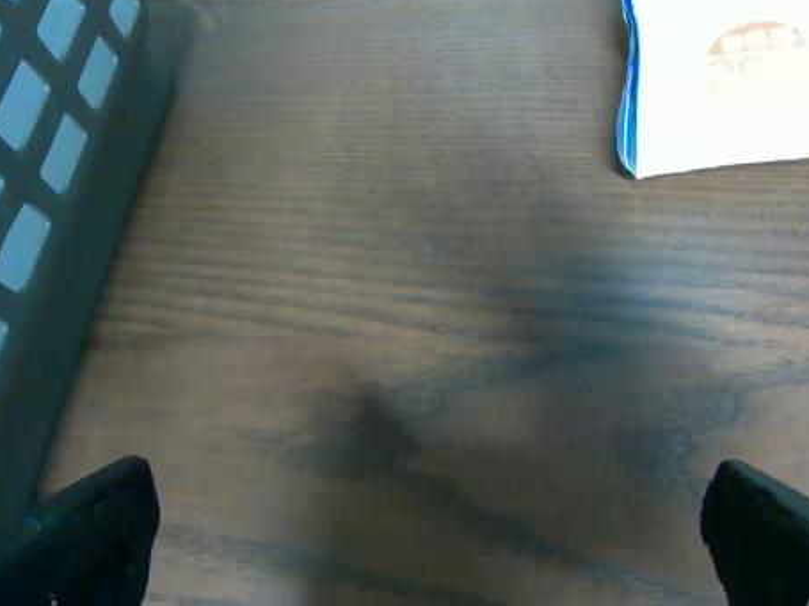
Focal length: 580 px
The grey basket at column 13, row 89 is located 16.1 centimetres from the end effector's fingertips.
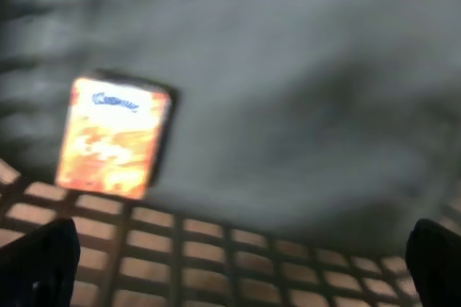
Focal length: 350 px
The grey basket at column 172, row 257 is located 13.2 centimetres from the end effector's fingertips.
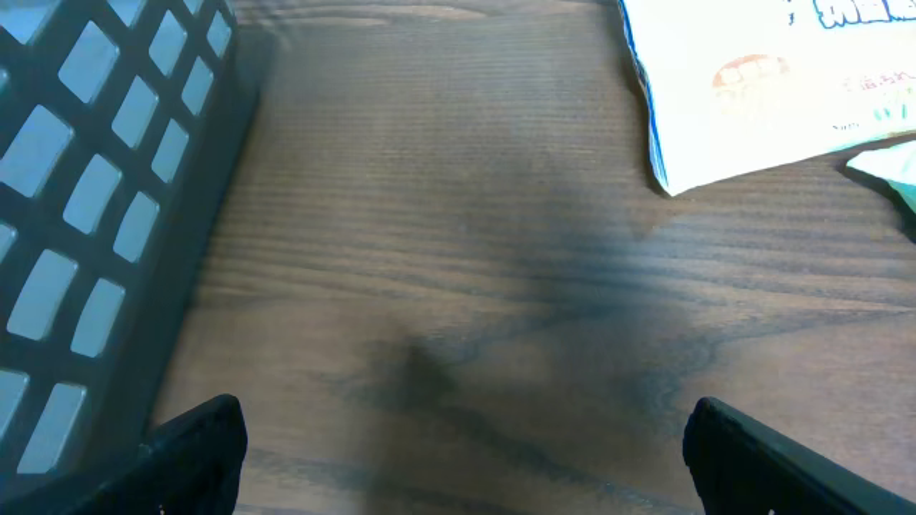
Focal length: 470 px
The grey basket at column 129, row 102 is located 16.1 centimetres from the end effector's fingertips.
